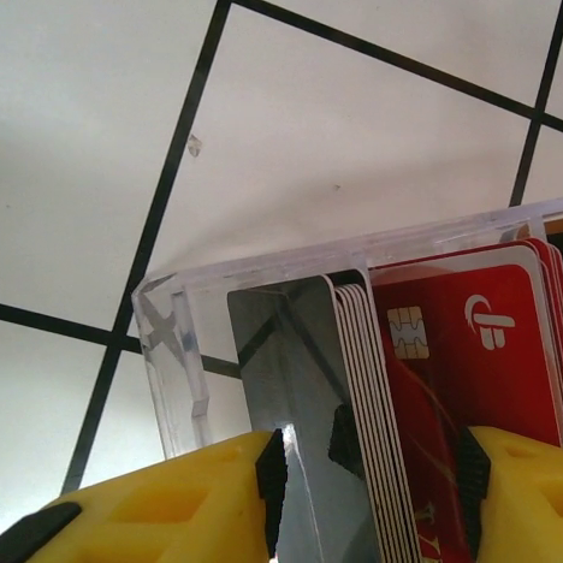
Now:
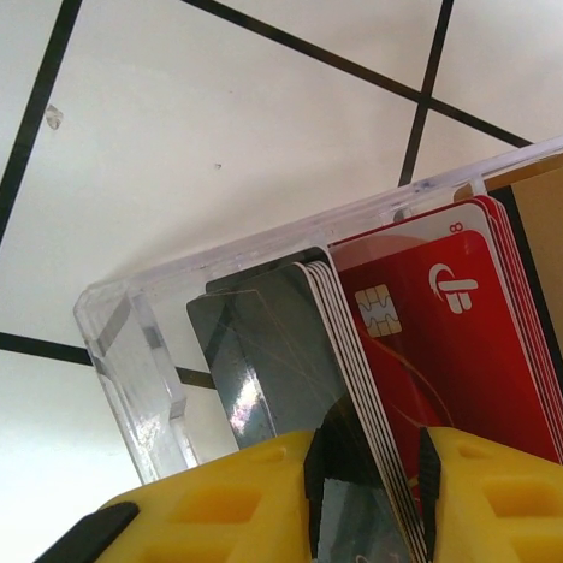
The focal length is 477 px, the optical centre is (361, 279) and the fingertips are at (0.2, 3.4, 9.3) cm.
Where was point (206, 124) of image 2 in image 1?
[322, 145]
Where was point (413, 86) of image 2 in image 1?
[524, 101]
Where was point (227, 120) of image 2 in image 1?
[341, 141]
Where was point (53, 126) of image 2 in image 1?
[194, 154]
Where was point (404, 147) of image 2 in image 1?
[516, 164]
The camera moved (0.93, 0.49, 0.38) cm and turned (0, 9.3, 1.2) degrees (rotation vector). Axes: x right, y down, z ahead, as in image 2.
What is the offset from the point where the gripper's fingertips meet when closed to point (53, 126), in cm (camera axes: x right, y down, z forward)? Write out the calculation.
In image 1: (194, 154)
Lens distortion: small
With the camera's turn undone = (194, 154) rotated by (0, -9.3, -1.2) degrees = (98, 149)
Shift in x = 98 - 53 = 45 px
Pixels from centre = 98 - 361 = -263 px
Depth = (focal length * move right - pixels from centre * move ahead) / shift = (477 * 0.93 - (-263) * 0.38) / 45 = (443.61 - (-99.94)) / 45 = 543.55 / 45 = 12.1 cm
Right of the camera = (x - centre x) * depth / focal length = (53 - 361) * 12.1 / 477 = -7.8 cm
Down from the camera = (y - centre y) * depth / focal length = (126 - 279) * 12.1 / 477 = -3.9 cm
From the fingertips = (right, down, depth) - fingertips = (-7.8, -3.9, 12.1) - (0.2, 3.4, 9.3) = (-8.0, -7.3, 2.8) cm
If I closed now, would that point be between the fingertips? no
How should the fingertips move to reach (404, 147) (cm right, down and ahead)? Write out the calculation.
In image 1: (516, 164)
Lens distortion: small
With the camera's turn undone = (516, 164) rotated by (0, -9.3, -1.2) degrees = (432, 166)
Shift in x = 432 - 404 = 28 px
Pixels from centre = 432 - 361 = 71 px
Depth = (focal length * move right - pixels from centre * move ahead) / shift = (477 * 0.93 - 71 * 0.38) / 28 = (443.61 - 26.98) / 28 = 416.63 / 28 = 14.9 cm
Right of the camera = (x - centre x) * depth / focal length = (404 - 361) * 14.9 / 477 = 1.3 cm
Down from the camera = (y - centre y) * depth / focal length = (147 - 279) * 14.9 / 477 = -4.1 cm
From the fingertips = (right, down, depth) - fingertips = (1.3, -4.1, 14.9) - (0.2, 3.4, 9.3) = (1.1, -7.5, 5.6) cm
If I closed now, would that point be between the fingertips? no
